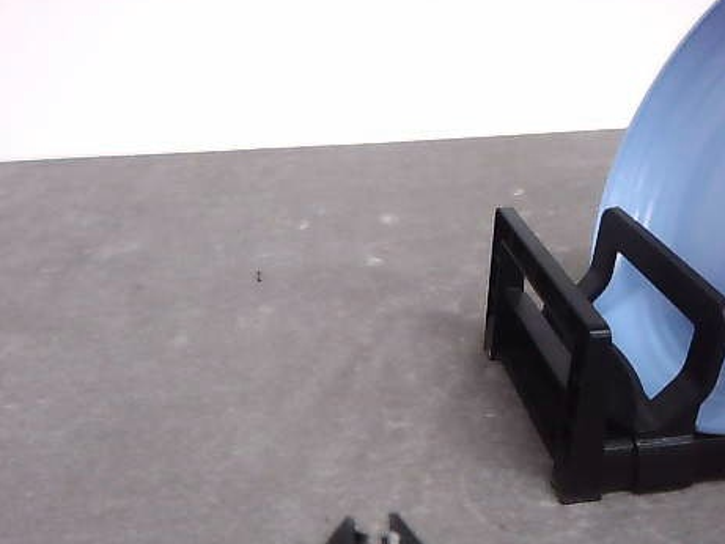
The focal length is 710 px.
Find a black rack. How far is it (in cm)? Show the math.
Pixel: (614, 439)
Endpoints: (651, 234), (682, 485)
Span in pixels = √((682 - 651)² + (485 - 234)²) = 253 px
Physical span ≈ 10.6 cm
Distance from the camera = focal length · physical span / span in pixels = 710 · 10.6 / 253 = 29.7 cm
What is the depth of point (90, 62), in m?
0.647
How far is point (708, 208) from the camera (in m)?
0.339
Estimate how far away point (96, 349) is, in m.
0.396
